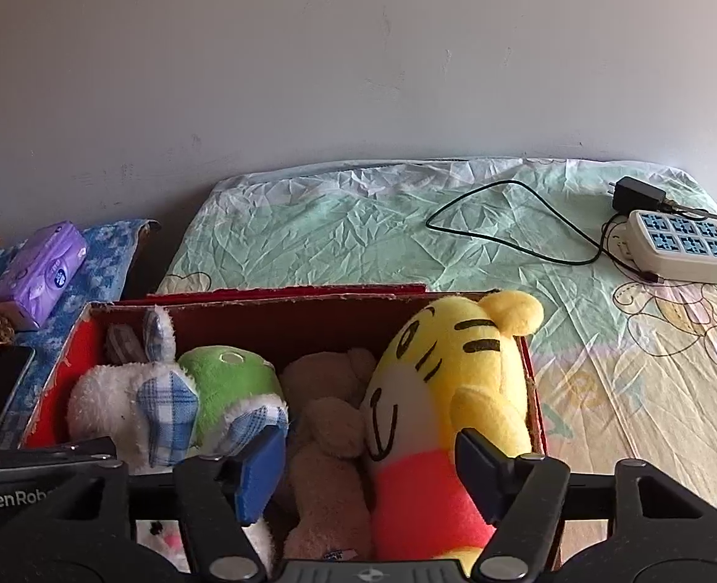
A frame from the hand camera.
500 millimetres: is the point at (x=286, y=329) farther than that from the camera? No
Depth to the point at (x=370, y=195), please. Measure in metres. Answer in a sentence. In this image, the depth of the point at (x=370, y=195) is roughly 0.593 metres.
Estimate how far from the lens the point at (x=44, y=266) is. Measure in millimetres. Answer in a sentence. From where the picture was taken, the point at (x=44, y=266) is about 496 millimetres away.
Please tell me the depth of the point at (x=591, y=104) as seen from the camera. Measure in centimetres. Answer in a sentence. The distance between the lens and the point at (x=591, y=104) is 56.6 centimetres.
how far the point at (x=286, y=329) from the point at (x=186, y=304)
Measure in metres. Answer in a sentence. The distance from the point at (x=286, y=329) to the point at (x=186, y=304) is 0.068 metres.
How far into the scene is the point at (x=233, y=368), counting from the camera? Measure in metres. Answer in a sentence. Looking through the camera, the point at (x=233, y=368) is about 0.230 metres away.
